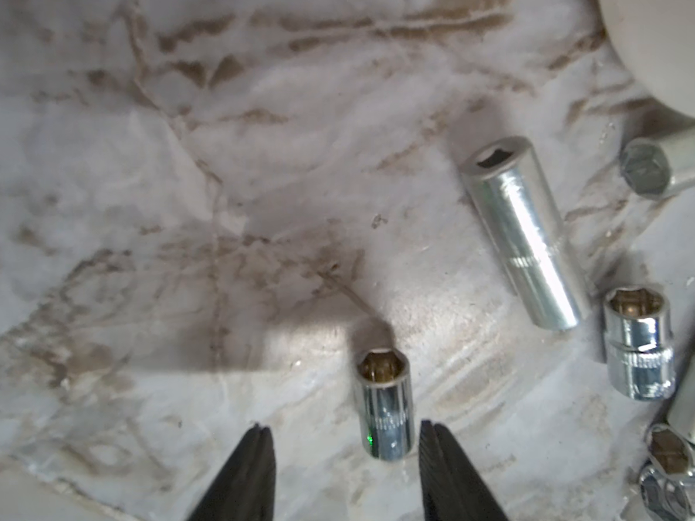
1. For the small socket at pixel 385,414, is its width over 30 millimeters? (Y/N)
N
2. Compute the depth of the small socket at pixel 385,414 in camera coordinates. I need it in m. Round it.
Depth: 0.11 meters.
